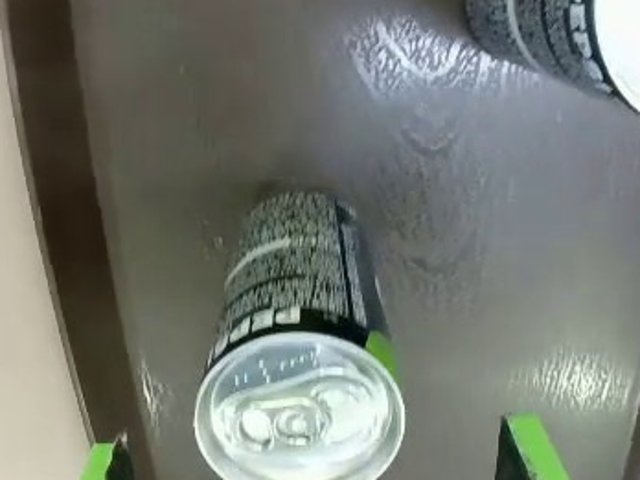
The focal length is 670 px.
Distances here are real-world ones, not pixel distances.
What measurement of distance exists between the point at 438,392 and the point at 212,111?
0.16 metres

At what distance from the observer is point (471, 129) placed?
0.26 meters

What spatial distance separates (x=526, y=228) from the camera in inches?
10.77

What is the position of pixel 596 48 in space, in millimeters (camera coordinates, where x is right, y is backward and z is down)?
(60, -132, -41)

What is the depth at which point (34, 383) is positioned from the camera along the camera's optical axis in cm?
29.2

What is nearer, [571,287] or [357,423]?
[357,423]

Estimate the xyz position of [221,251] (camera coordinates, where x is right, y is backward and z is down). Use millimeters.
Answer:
(-40, -270, 4)

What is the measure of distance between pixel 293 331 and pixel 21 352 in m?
0.19

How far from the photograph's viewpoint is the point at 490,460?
0.32m

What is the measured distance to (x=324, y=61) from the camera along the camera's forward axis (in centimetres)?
24.4

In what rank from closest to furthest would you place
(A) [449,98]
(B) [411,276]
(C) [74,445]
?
(A) [449,98], (B) [411,276], (C) [74,445]

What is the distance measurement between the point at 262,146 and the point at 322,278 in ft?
0.29

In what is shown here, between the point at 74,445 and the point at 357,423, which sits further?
the point at 74,445

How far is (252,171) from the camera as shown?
0.26m

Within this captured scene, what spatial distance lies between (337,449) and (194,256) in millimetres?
131

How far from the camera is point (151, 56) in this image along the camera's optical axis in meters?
0.24

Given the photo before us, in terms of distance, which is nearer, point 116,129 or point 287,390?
point 287,390

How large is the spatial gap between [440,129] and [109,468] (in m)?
0.18

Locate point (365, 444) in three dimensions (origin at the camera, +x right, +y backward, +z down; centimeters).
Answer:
(1.2, -16.2, 5.1)

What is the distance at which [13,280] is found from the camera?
0.27 meters

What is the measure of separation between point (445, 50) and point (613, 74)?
0.391 feet

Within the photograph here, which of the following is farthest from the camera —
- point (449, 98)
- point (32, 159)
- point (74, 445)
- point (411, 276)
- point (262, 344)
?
point (74, 445)

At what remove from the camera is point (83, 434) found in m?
0.30
